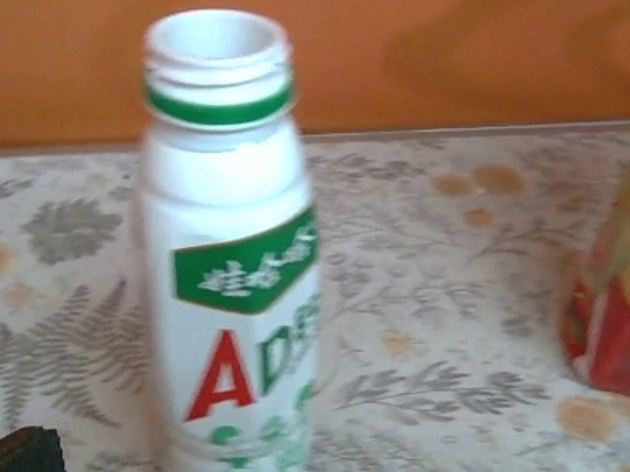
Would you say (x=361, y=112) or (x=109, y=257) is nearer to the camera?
(x=109, y=257)

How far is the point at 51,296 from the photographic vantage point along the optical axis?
1.209 feet

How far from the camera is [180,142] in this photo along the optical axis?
0.564ft

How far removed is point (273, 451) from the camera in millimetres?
250

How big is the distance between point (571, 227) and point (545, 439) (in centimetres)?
18.1

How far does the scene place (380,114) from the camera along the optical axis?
55.2cm

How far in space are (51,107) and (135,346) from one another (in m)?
0.244

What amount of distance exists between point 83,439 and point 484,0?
0.423 m

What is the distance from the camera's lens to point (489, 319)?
36.9 centimetres

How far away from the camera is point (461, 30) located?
51.7 centimetres

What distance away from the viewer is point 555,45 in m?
0.540

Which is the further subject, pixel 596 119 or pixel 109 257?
pixel 596 119

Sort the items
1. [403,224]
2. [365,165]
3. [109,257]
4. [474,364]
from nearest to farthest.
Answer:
[474,364]
[109,257]
[403,224]
[365,165]

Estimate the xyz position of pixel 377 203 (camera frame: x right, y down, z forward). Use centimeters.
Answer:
(4.4, -2.3, 45.0)

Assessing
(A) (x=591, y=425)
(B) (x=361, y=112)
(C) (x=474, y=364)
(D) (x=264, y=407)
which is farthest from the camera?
(B) (x=361, y=112)

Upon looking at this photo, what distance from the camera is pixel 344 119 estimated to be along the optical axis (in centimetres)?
55.0

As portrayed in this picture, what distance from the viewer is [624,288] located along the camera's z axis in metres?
0.293

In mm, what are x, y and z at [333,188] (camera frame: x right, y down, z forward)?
(14, -34, 461)

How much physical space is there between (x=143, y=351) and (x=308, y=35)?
28.0 centimetres

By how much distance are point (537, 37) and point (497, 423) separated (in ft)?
1.162

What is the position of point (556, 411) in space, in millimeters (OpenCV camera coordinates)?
(124, 91, 321)

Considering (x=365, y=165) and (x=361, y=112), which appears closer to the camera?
(x=365, y=165)

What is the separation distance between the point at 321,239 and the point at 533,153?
20.9cm
